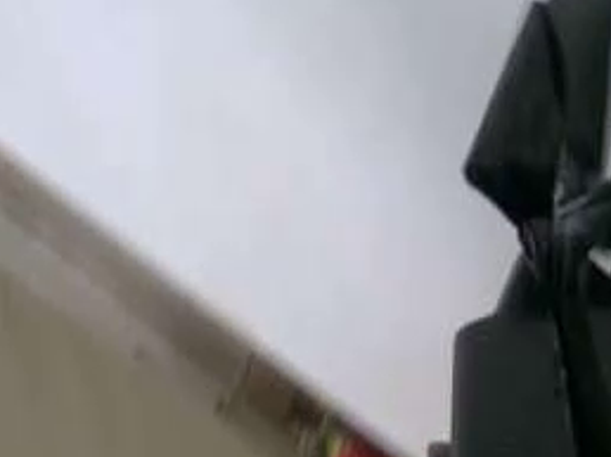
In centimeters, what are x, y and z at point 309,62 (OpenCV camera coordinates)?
(0.7, -10.5, 68.1)

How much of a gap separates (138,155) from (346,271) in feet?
0.793

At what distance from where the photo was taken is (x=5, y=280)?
7.845 ft

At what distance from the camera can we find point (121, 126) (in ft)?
2.828

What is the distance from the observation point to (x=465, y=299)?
751 mm

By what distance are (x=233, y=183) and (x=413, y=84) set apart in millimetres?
255

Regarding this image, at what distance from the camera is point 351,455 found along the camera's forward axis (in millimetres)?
1043

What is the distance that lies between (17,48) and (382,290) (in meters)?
0.414

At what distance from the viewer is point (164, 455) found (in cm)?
228.1

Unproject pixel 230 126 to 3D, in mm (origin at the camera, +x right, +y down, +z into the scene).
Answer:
(-66, -72, 777)

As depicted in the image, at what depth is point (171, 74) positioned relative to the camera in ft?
2.548

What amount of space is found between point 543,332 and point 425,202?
592mm

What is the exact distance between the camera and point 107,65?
81.5cm

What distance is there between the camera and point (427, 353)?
2.748 ft

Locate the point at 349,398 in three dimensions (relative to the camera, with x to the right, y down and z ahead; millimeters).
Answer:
(57, 160, 959)

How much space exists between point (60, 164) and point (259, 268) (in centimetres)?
24.7

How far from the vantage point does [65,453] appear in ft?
7.294
